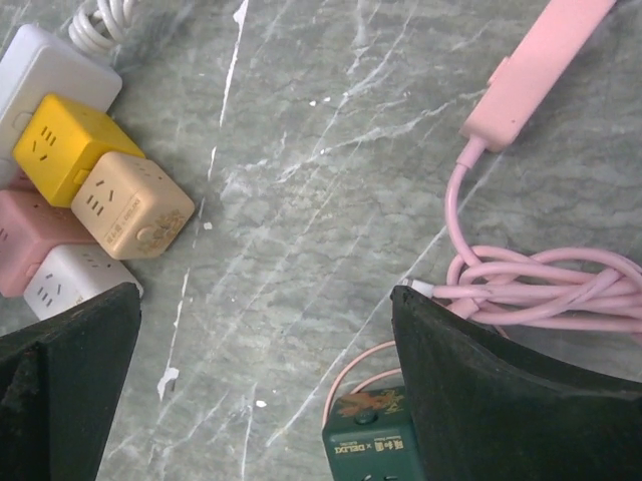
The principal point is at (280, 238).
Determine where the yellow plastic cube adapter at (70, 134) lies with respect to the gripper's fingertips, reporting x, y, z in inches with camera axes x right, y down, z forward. (-5.5, -3.6, 5.9)
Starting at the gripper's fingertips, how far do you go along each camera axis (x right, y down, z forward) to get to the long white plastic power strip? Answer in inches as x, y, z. (-6.2, -5.3, 5.8)
